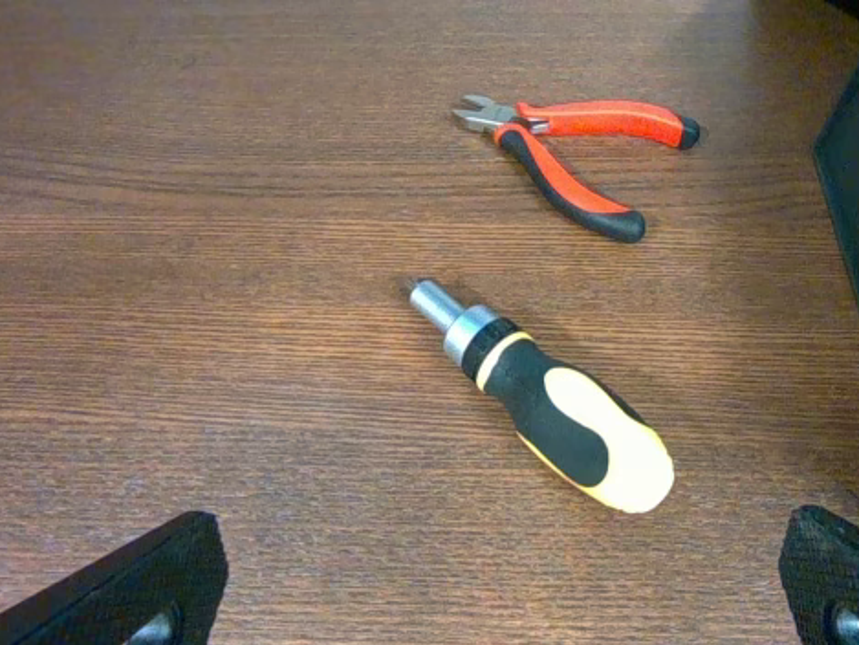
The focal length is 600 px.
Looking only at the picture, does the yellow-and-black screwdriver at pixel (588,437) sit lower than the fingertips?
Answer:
no
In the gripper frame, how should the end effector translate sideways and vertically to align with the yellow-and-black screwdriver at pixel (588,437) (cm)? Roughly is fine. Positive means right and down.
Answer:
2, 3
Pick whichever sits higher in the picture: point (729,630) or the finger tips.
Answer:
the finger tips
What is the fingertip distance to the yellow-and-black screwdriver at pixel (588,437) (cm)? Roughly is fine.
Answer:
8
